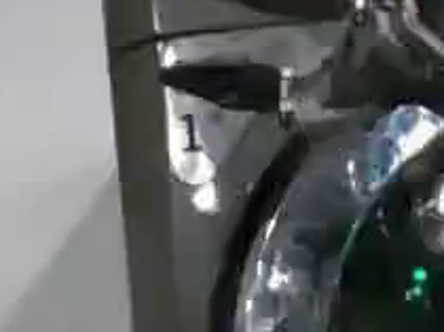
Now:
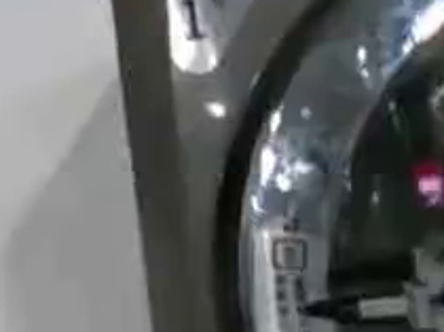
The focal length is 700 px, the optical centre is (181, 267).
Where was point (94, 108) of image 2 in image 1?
[88, 206]
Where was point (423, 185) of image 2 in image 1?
[410, 292]
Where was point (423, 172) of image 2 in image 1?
[410, 279]
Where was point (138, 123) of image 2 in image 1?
[135, 229]
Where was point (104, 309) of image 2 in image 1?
out of view
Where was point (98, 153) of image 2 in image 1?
[91, 248]
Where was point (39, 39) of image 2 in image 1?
[38, 137]
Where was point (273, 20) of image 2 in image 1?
[267, 136]
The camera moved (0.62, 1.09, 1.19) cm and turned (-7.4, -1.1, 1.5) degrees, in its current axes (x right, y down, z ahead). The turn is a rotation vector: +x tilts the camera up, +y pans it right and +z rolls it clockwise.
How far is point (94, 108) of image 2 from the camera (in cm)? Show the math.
In image 1: (88, 206)
Lens distortion: small
Without the rotation = (88, 206) rotated by (7.4, 1.1, -1.5) degrees = (97, 116)
Disparity in y = 116 - 108 = 8 px, too small to triangulate
Estimated depth: about 132.3 cm
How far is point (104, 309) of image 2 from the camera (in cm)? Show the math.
In image 1: out of view, so can't triangulate
Estimated depth: about 134.6 cm
